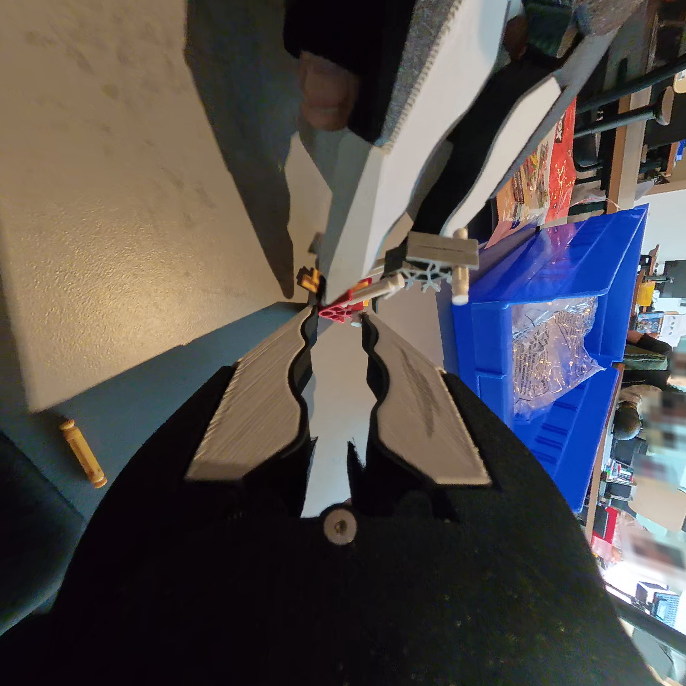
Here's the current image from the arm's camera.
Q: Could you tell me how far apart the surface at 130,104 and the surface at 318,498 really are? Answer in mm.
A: 200
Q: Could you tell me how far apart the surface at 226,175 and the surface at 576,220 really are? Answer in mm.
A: 2578
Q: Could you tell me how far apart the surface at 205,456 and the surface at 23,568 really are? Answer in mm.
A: 66
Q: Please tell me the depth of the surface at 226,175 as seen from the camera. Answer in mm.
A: 116
